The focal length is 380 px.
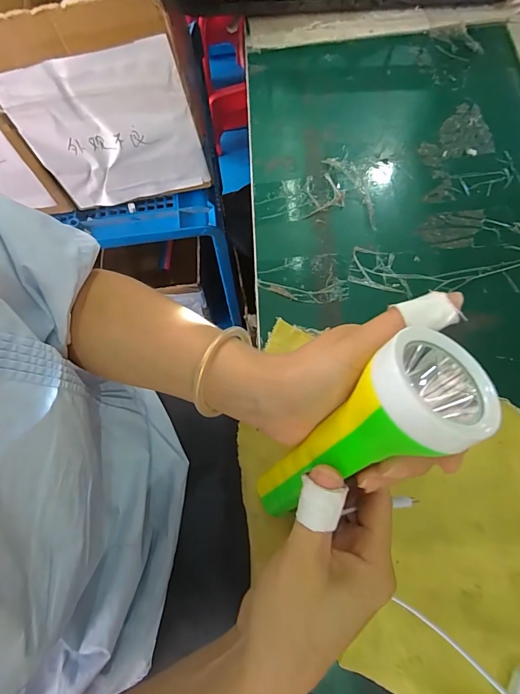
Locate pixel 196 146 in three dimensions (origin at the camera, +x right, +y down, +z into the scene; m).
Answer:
(-0.089, -0.280, 0.530)

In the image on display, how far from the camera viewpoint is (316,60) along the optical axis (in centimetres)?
43.6

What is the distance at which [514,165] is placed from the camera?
0.367m

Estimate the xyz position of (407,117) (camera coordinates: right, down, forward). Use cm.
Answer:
(15.3, -23.7, 39.3)

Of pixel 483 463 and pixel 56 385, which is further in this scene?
pixel 483 463

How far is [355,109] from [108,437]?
0.419 metres

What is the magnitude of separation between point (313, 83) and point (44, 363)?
40.6cm

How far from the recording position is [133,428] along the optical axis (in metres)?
0.368

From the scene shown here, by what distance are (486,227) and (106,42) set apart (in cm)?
42.5

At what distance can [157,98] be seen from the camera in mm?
462

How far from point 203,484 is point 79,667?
0.582 feet

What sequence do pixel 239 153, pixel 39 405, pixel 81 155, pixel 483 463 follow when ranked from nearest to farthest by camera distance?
pixel 39 405 < pixel 483 463 < pixel 81 155 < pixel 239 153

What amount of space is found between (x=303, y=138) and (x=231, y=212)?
0.553 metres

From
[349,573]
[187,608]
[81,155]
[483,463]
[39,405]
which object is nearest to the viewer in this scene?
[349,573]

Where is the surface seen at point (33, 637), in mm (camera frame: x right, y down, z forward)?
(-124, 160, 209)

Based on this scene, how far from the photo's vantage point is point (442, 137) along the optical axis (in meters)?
0.384

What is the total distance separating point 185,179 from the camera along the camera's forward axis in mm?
583

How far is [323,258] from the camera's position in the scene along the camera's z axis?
0.349m

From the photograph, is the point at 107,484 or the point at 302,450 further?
the point at 107,484

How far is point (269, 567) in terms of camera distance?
0.194m

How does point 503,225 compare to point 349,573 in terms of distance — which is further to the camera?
point 503,225

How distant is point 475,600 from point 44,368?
0.318 m

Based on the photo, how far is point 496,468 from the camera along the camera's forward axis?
0.276 m
